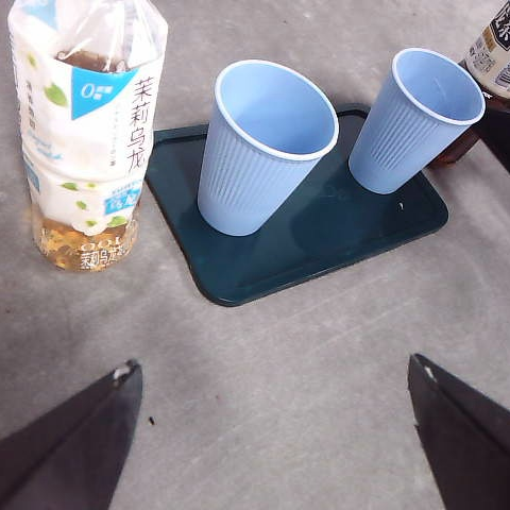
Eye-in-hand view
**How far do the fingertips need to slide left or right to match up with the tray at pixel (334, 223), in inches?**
Right 1.9 inches.

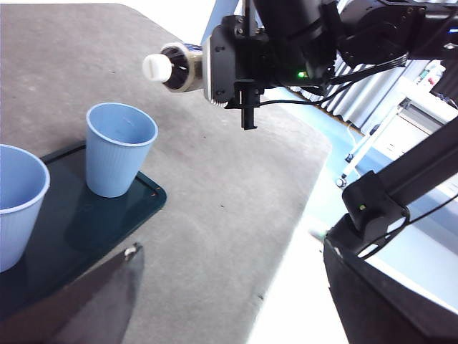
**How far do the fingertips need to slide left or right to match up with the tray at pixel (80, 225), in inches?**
Left 7.5 inches.

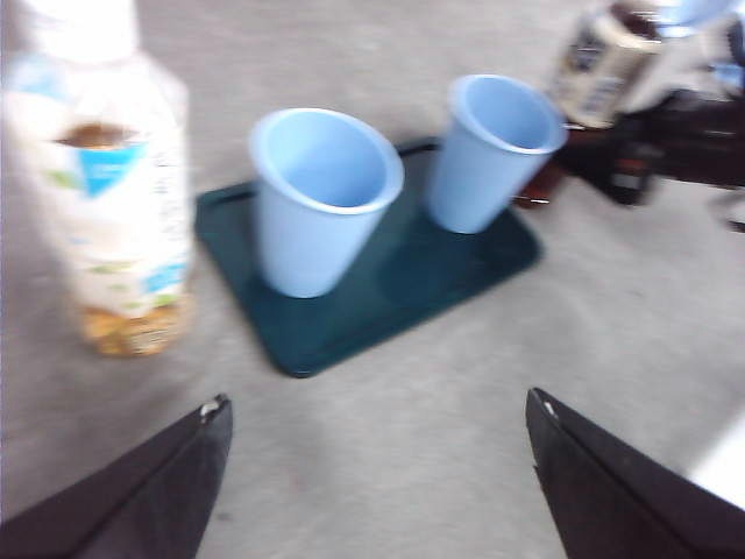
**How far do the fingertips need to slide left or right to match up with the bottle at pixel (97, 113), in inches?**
Left 4.0 inches.

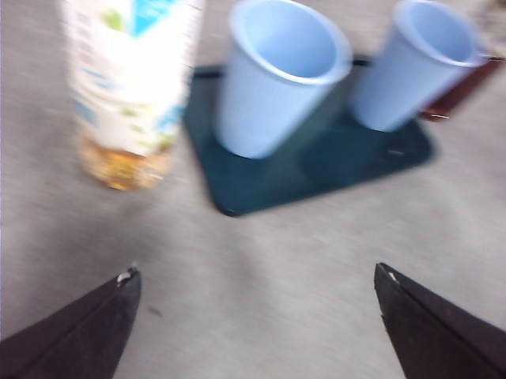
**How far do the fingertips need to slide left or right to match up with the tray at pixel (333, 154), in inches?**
Right 2.9 inches.

